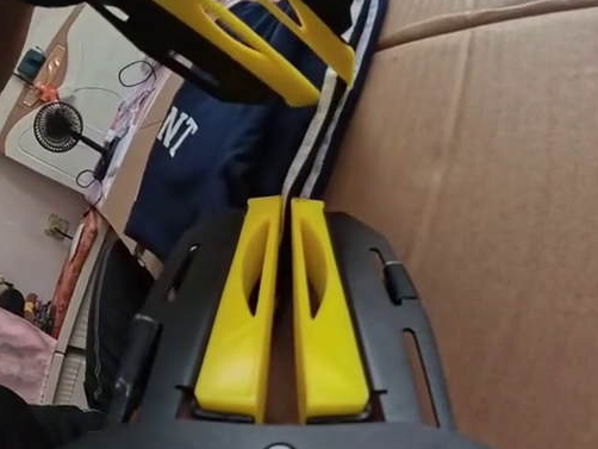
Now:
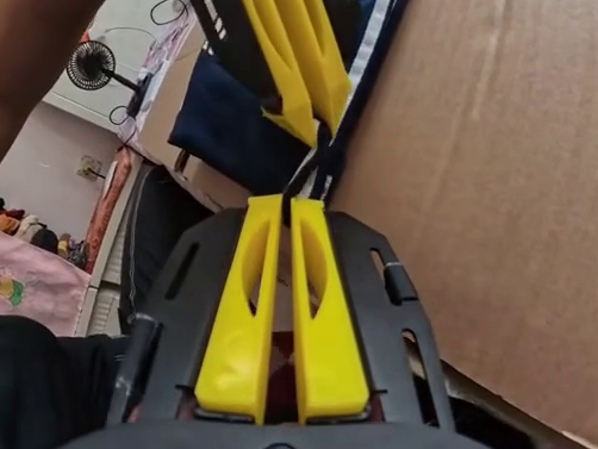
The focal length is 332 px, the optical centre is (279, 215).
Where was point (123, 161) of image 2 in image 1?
[89, 225]
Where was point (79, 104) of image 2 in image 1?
[45, 163]
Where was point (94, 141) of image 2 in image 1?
[61, 201]
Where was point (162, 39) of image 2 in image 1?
[130, 102]
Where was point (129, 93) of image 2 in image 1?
[96, 156]
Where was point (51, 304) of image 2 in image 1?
[18, 367]
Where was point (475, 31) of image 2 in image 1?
[421, 161]
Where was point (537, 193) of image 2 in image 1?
[472, 361]
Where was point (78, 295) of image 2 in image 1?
[44, 360]
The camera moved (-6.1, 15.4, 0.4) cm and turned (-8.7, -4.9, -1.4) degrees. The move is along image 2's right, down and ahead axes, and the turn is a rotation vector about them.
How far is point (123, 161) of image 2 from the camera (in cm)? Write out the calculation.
Match in image 1: (89, 225)
Lens distortion: too large to triangulate
Depth ~ 360.2 cm
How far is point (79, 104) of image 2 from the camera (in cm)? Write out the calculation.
Match in image 1: (45, 163)
Lens distortion: too large to triangulate
Depth ~ 403.4 cm
